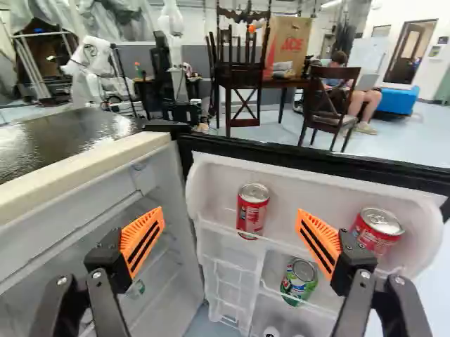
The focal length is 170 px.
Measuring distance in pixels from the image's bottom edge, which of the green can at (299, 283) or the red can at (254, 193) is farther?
The red can.

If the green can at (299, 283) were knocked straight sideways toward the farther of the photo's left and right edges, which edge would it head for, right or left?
Left.

